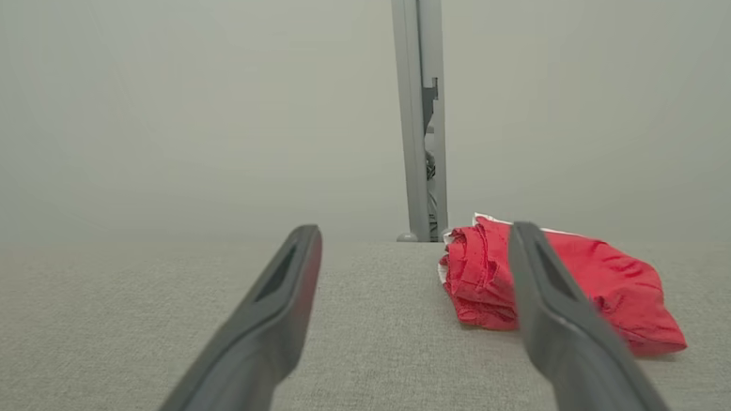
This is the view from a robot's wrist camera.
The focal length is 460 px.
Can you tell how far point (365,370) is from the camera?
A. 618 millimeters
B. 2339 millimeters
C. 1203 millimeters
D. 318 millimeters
D. 318 millimeters
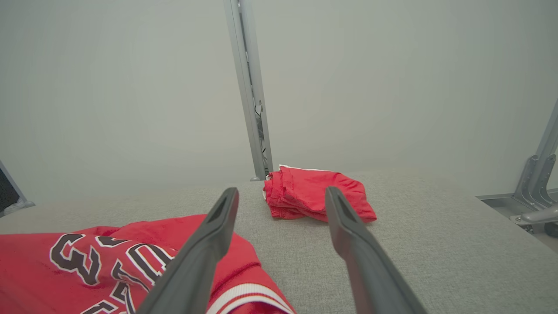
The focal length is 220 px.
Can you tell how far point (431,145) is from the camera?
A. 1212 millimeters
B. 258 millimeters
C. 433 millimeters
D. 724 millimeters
D. 724 millimeters
